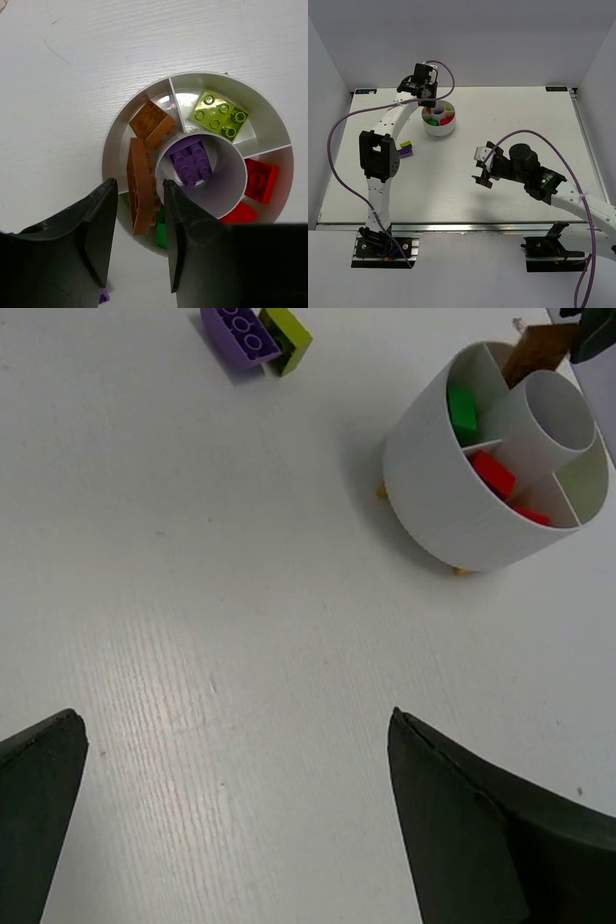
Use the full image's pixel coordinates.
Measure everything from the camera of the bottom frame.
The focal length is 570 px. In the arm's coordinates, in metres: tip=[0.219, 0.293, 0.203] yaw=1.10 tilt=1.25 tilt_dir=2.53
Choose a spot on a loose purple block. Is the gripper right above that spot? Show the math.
Loose purple block: pixel (242, 333)
Spot straight below the gripper: (119, 793)
Gap right in the picture ≈ 0.052 m
Gap up in the picture ≈ 0.325 m
Picture right, in the arm's axes = (cos(yaw), sin(yaw)) = (cos(1.10), sin(1.10)) = (0.454, 0.891)
Picture up, in the arm's axes = (-sin(yaw), cos(yaw)) = (-0.891, 0.454)
Move = gap right · picture right + gap up · picture up = 0.052 · (0.454, 0.891) + 0.325 · (-0.891, 0.454) = (-0.266, 0.194) m
New position = tip + move = (0.219, 0.293) + (-0.266, 0.194) = (-0.047, 0.487) m
Length of the move = √((-0.266)² + 0.194²) = 0.329 m
Lined up (within 0.02 m)? 0.329 ≥ 0.02, so no
